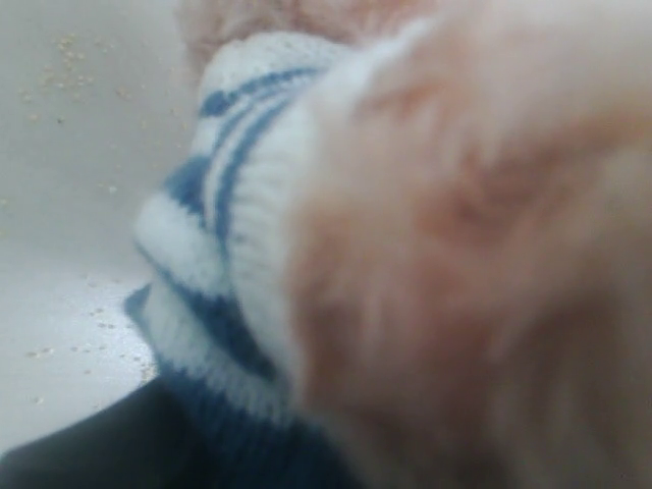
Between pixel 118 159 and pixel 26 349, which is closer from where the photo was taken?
pixel 26 349

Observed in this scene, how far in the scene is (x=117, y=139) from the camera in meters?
0.183

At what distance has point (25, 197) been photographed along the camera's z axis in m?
0.155

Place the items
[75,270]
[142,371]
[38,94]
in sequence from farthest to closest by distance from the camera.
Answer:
[142,371], [75,270], [38,94]

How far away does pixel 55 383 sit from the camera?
0.175 meters

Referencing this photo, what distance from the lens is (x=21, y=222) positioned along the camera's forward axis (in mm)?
155

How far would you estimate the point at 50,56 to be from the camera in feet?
0.510

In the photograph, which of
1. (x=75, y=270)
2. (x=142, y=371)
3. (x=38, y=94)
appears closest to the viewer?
(x=38, y=94)

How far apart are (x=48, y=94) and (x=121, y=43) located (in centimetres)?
3.5

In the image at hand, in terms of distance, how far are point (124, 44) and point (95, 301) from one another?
9.3 centimetres

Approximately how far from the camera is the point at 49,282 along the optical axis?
0.549 feet

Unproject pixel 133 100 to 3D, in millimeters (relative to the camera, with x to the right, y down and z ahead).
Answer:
(-71, -45, 188)

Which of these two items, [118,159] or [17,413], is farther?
[118,159]

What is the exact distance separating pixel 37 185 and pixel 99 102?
36 mm

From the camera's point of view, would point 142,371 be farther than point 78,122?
Yes

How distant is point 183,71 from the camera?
21.0 cm

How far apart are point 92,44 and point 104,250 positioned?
72mm

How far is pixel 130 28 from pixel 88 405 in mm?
140

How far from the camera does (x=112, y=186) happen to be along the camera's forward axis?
0.185m

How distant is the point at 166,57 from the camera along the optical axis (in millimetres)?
199

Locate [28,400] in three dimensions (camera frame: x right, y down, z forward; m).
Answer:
(-0.097, 0.059, 0.166)

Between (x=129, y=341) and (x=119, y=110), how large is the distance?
92mm

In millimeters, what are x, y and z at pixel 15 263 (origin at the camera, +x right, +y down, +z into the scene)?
(-94, 13, 155)
